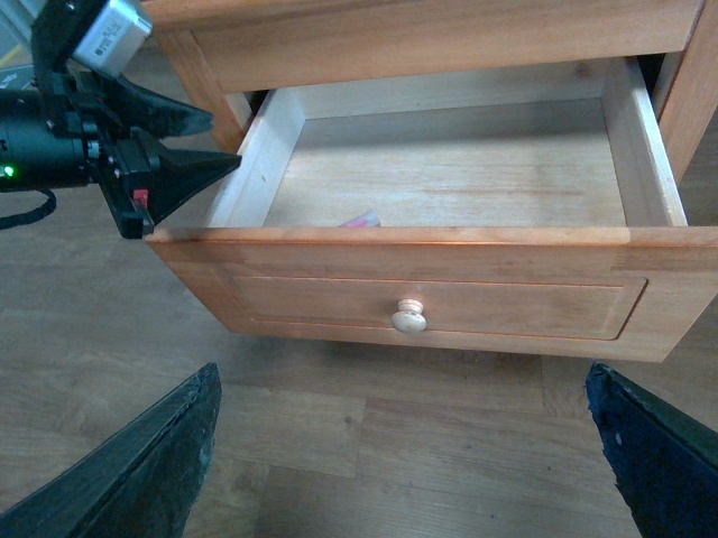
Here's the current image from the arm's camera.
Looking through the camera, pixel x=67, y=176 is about 10.0 in away.
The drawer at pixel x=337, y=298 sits 13.5 in from the camera.
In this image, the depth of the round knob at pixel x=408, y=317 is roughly 12.4 in.
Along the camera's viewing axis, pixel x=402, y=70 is 14.2 in out.
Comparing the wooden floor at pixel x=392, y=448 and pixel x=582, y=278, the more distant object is the wooden floor at pixel x=392, y=448.
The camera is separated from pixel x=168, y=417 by 3.2 in.
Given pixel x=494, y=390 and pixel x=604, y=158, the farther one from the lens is pixel x=494, y=390.
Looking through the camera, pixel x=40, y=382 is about 31.2 in away.
